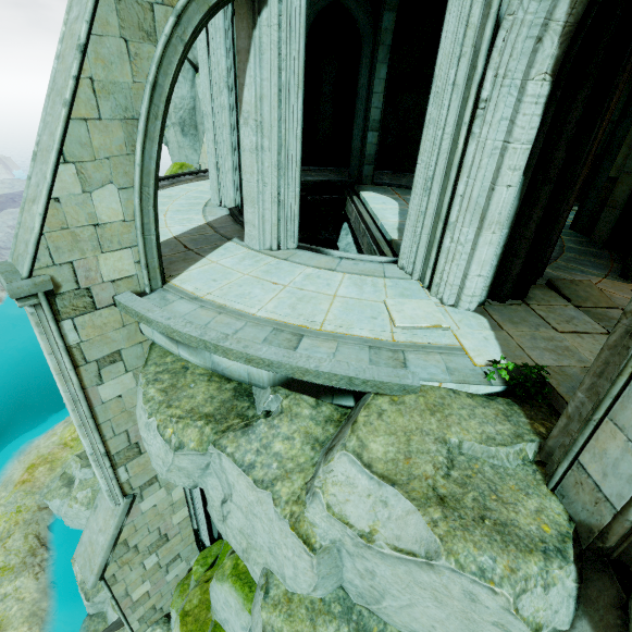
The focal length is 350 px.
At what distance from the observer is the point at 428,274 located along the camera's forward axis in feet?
19.7

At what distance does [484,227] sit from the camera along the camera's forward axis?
193 inches

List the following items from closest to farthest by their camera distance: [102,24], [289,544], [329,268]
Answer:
[289,544] → [102,24] → [329,268]

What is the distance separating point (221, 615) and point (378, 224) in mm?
9727

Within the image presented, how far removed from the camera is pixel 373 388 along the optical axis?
157 inches

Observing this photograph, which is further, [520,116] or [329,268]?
[329,268]

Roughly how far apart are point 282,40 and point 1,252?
50310 mm

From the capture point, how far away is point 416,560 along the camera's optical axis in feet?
9.01

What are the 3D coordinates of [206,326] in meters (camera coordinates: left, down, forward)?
(1.46, 0.14, 4.59)

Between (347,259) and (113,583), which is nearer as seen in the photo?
(347,259)

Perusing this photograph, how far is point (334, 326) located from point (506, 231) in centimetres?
285

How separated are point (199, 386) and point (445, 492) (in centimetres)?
341

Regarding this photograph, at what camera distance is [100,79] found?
13.2 feet

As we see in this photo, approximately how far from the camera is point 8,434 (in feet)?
79.0

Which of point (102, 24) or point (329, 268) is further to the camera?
point (329, 268)

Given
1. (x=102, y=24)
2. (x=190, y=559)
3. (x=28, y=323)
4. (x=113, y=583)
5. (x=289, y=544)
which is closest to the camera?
(x=289, y=544)

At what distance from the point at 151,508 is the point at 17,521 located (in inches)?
565

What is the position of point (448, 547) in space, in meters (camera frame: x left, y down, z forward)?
(-0.98, 1.71, 2.62)

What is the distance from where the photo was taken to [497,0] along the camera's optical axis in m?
4.13

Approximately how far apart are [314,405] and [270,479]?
105cm

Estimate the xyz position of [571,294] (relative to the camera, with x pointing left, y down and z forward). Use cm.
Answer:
(-442, -38, 611)

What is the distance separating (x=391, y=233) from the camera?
8942 mm

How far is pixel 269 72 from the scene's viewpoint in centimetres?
563
